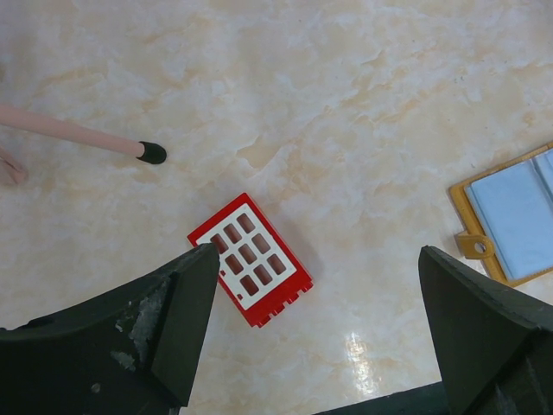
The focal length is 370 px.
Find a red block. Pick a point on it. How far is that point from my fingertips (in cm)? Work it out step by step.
Where the fingertips would meet: pixel (315, 256), depth ≈ 14.9 cm
Red block: pixel (264, 278), depth ≈ 31.2 cm
Forward = object depth - fingertip depth = 31.2 - 14.9 = 16.3 cm
Right of the fingertips ≈ -4.2 cm
Down from the fingertips ≈ 4.0 cm
Total distance = sqrt(forward^2 + right^2 + down^2) = sqrt(16.3^2 + (-4.2)^2 + 4.0^2) = 17.3 cm
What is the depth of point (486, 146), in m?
0.352
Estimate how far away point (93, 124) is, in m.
0.373
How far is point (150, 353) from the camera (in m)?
0.091
